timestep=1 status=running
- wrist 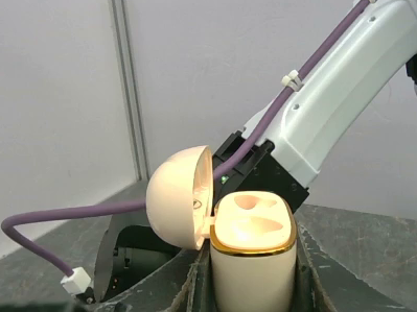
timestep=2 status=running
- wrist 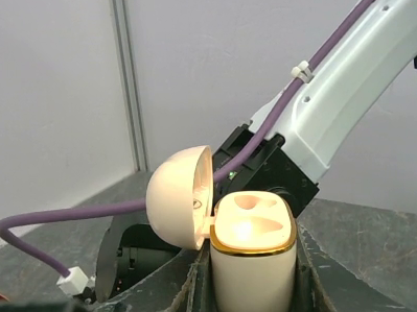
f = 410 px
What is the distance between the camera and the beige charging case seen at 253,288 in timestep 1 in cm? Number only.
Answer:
9.4
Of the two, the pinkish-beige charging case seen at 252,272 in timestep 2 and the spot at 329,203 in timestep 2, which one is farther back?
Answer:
spot at 329,203 in timestep 2
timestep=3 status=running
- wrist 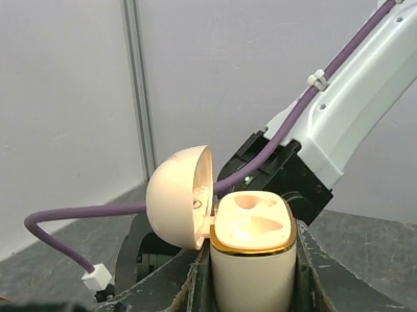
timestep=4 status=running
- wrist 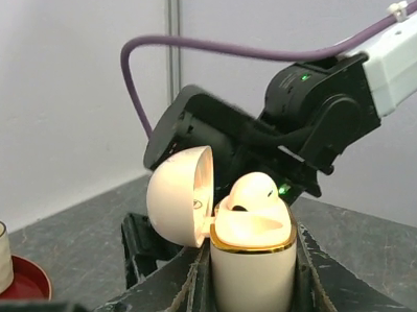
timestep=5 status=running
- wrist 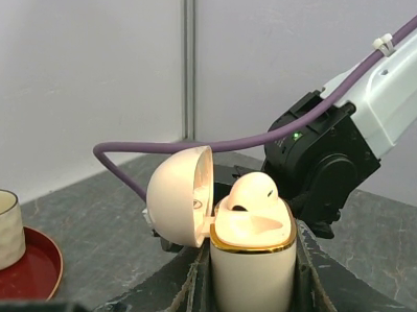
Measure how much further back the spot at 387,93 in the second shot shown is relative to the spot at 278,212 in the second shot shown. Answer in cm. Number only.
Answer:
63.7
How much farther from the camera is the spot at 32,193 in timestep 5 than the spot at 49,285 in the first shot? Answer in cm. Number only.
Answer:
12.0
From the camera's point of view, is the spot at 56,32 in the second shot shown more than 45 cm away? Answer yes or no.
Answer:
yes
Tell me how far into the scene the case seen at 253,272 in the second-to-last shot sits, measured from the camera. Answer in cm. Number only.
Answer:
9.4
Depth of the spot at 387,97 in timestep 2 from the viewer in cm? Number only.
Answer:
75.1
